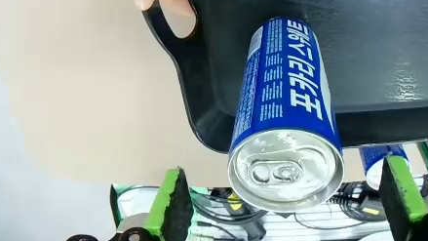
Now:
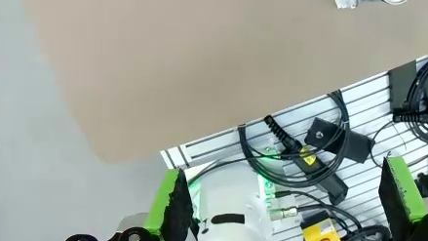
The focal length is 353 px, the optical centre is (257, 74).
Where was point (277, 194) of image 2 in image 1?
[199, 223]
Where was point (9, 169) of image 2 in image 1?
out of view
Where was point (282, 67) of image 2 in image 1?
[211, 158]
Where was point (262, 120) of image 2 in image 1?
hidden
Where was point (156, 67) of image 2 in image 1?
[97, 124]
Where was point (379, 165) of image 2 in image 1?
[301, 223]
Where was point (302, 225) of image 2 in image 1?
out of view
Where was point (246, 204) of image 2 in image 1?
hidden
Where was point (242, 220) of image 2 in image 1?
out of view
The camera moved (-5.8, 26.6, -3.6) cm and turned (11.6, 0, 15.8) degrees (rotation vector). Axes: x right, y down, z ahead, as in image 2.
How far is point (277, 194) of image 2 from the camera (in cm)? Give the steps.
Same point in image 1: (199, 223)
Lens distortion: too large to triangulate
Depth by eye ≈ 72.3 cm
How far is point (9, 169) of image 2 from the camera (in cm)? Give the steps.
Same point in image 1: out of view, so can't triangulate
Depth by eye ≈ 158.4 cm
